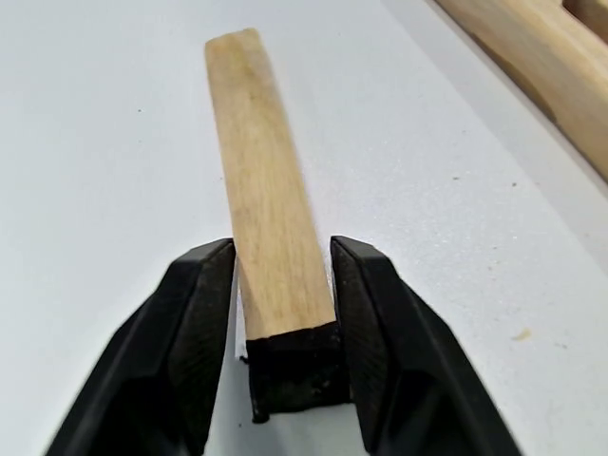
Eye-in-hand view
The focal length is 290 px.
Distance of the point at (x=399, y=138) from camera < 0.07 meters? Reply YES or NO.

NO

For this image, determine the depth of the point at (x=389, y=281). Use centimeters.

Close to 7 centimeters.

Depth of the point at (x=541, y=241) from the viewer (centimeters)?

Roughly 10 centimeters.

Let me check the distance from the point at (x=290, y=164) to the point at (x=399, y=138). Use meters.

I'd say 0.05 meters.

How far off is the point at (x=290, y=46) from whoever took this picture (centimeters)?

Roughly 14 centimeters from the viewpoint.

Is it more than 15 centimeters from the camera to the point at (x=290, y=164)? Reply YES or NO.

NO

